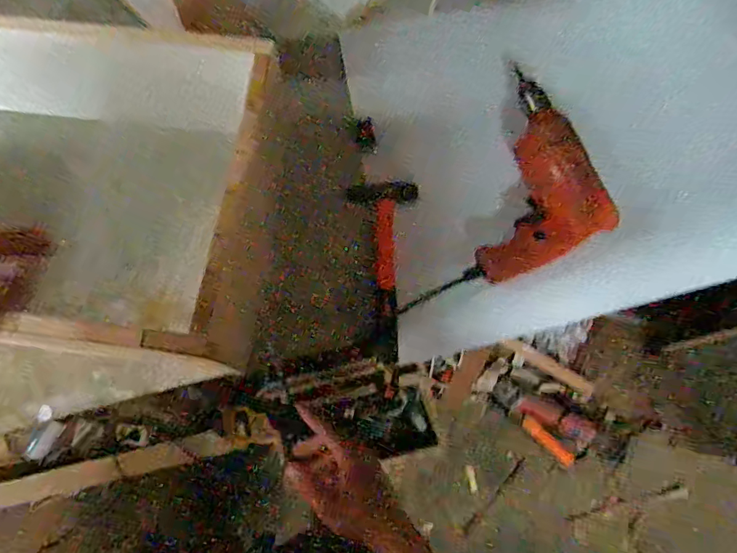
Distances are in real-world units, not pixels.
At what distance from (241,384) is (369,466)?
0.175 m

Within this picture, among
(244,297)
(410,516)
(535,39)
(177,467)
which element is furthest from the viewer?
(535,39)

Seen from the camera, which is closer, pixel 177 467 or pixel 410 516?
pixel 410 516

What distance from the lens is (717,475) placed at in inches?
10.26

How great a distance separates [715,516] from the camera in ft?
0.826

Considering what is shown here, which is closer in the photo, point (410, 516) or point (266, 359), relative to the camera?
point (410, 516)

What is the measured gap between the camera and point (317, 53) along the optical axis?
2.070 feet

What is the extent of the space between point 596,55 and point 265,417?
0.653 metres

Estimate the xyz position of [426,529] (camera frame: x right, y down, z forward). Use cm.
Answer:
(5.1, 22.3, 42.7)

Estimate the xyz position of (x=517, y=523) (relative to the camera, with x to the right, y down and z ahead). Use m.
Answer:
(0.114, 0.191, 0.379)

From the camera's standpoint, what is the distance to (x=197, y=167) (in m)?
0.582

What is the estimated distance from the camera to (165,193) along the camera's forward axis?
1.917ft

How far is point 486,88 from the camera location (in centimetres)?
67.6

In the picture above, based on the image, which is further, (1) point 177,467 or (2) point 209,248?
(2) point 209,248

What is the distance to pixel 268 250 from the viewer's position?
0.587 metres

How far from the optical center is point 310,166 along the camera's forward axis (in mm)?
601

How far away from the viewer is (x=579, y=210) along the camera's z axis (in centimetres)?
56.3

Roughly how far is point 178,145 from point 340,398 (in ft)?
1.181

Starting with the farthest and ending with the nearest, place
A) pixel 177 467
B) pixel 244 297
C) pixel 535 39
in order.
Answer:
pixel 535 39 > pixel 244 297 > pixel 177 467

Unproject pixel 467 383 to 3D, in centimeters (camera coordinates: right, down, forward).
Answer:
(9.7, 10.6, 48.5)

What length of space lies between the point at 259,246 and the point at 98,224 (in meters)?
0.199

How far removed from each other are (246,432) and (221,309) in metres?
0.147

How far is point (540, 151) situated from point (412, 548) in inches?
18.18
